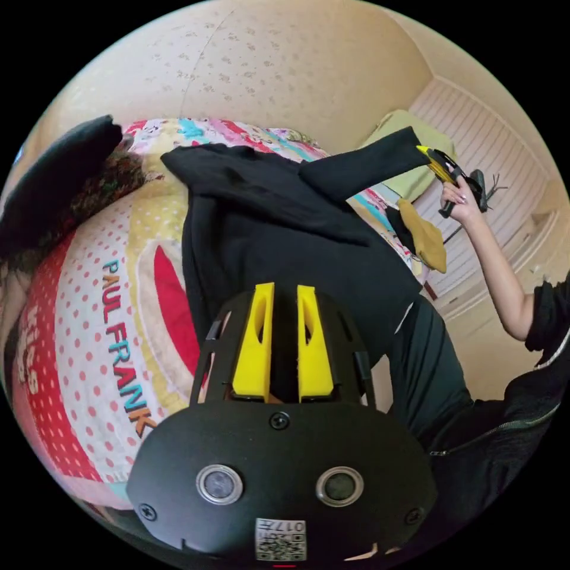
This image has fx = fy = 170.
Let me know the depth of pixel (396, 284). about 318 millimetres
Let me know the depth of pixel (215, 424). about 43 millimetres
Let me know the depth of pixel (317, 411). about 49 millimetres
